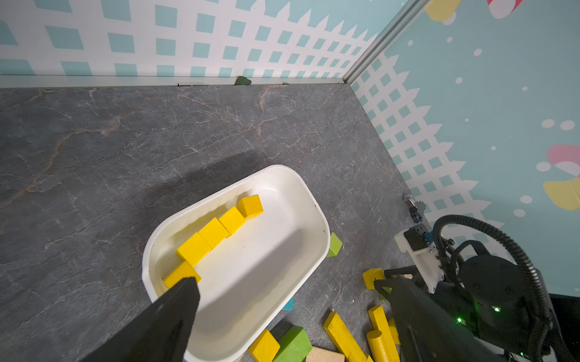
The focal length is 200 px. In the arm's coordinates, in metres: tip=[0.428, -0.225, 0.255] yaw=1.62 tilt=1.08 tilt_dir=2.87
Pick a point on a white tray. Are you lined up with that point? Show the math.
White tray: pixel (262, 263)
Spot straight below the gripper: (203, 296)
Gap right in the picture ≈ 0.081 m
Gap up in the picture ≈ 0.044 m
Picture right, in the arm's axes = (cos(yaw), sin(yaw)) = (cos(1.62), sin(1.62)) = (-0.049, 0.999)
Picture up, in the arm's axes = (-sin(yaw), cos(yaw)) = (-0.999, -0.049)
Move = gap right · picture right + gap up · picture up = 0.081 · (-0.049, 0.999) + 0.044 · (-0.999, -0.049) = (-0.048, 0.079) m
Target = tip + move = (0.428, -0.225) + (-0.048, 0.079) = (0.380, -0.146) m
Distance to move = √((-0.048)² + 0.079²) = 0.092 m
Lined up (within 0.02 m)? 0.092 ≥ 0.02, so no
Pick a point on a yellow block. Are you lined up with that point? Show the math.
Yellow block: pixel (264, 347)
Spot straight below the gripper: (203, 296)
Gap right in the picture ≈ 0.081 m
Gap up in the picture ≈ -0.055 m
Picture right, in the arm's axes = (cos(yaw), sin(yaw)) = (cos(1.62), sin(1.62)) = (-0.049, 0.999)
Picture up, in the arm's axes = (-sin(yaw), cos(yaw)) = (-0.999, -0.049)
Move = gap right · picture right + gap up · picture up = 0.081 · (-0.049, 0.999) + (-0.055) · (-0.999, -0.049) = (0.051, 0.084) m
Target = tip + move = (0.428, -0.225) + (0.051, 0.084) = (0.479, -0.141) m
Distance to move = √(0.051² + 0.084²) = 0.098 m
Lined up (within 0.02 m)? 0.098 ≥ 0.02, so no
